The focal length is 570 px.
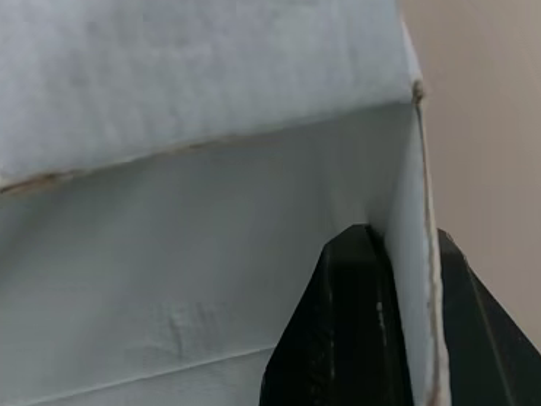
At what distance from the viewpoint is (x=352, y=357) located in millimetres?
64

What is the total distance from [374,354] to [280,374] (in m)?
0.011

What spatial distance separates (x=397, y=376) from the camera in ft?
0.208

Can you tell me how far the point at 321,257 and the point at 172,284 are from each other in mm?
49

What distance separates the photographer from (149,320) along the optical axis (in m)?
0.114

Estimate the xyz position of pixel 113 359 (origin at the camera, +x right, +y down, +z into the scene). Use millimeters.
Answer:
(-30, 30, 114)

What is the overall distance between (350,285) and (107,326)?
63 mm

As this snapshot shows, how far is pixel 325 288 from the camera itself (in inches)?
2.80

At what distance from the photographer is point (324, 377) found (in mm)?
63

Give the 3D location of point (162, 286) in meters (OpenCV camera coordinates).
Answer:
(-0.021, 0.016, 0.115)

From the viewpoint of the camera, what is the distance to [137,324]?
0.376 ft

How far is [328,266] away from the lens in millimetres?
72

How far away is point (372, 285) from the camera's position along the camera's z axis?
0.070m

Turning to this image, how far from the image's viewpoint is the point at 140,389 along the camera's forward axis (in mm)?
112

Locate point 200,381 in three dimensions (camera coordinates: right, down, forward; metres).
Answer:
(-0.013, 0.033, 0.110)
